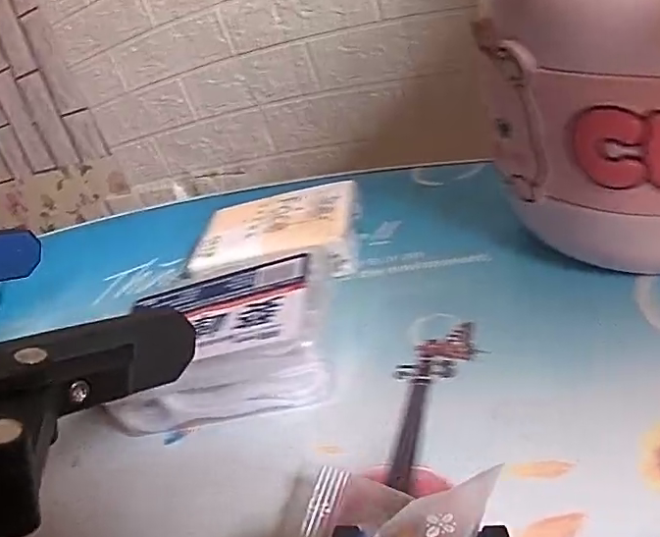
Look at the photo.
Q: is the surface at <477, 82> nearer to camera compared to the surface at <625, 362>
1) No
2) Yes
A: 1
Q: the depth at the surface at <219, 312>?
1) 11.0 cm
2) 18.9 cm
3) 6.4 cm
A: 2
Q: The surface at <625, 76> or the surface at <496, 150>: which one is farther away from the camera?
1) the surface at <496, 150>
2) the surface at <625, 76>
A: 1
